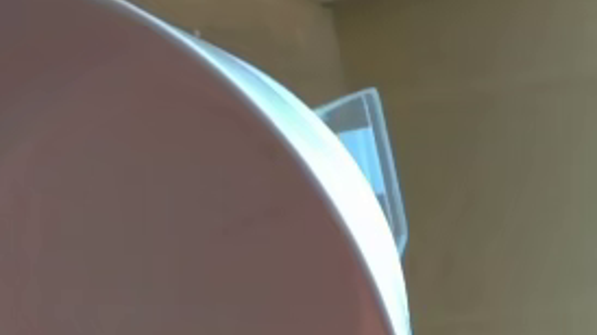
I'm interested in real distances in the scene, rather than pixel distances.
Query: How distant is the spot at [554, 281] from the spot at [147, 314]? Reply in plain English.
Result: approx 43.8 in
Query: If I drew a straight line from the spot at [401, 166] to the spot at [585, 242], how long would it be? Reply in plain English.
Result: 13.0 in or so.
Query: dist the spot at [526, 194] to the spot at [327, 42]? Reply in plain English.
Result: roughly 16.2 in
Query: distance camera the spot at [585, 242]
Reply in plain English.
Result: I'd say 44.1 in.
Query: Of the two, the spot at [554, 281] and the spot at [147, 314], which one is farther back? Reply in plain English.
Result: My answer is the spot at [554, 281].
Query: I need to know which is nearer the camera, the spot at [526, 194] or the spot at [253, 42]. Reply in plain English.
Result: Pretty sure it's the spot at [253, 42].
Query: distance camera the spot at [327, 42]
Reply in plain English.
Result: The depth is 42.9 in.
